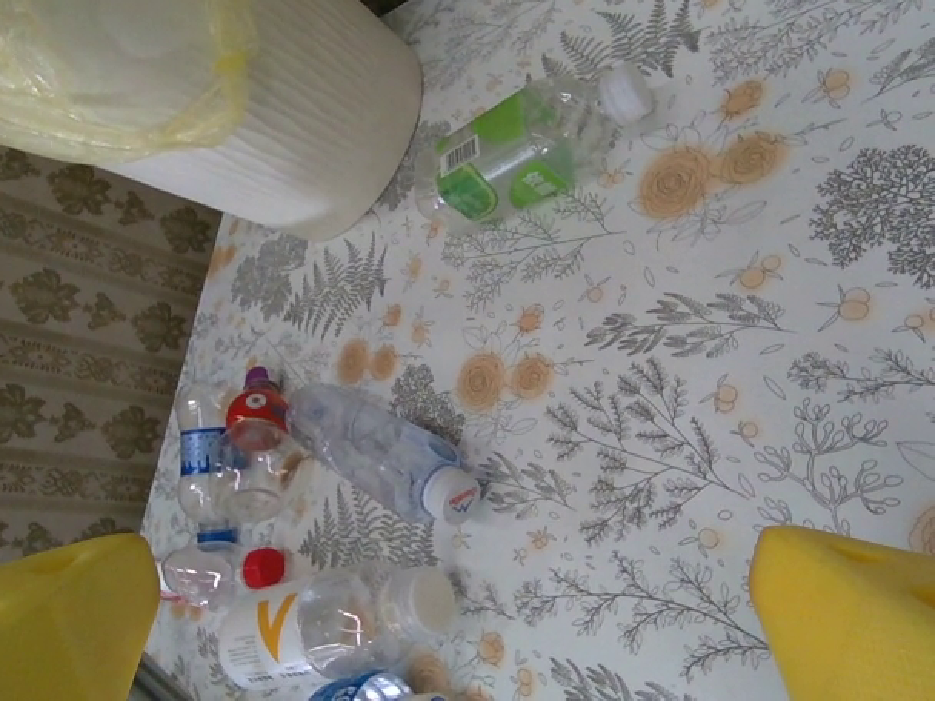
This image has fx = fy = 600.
required lateral move for the white cap seen at 625,97: right
offset from gripper axis to the orange-marked white-label bottle seen at 263,654 (cm; positive means right and down): [-11.8, 28.0]
the white cap seen at 625,97 approach-axis distance ahead of gripper (cm): 30.2
required vertical TCP shift to the white cap seen at 625,97, wrist frame (cm; use signs: + is down): -4.8
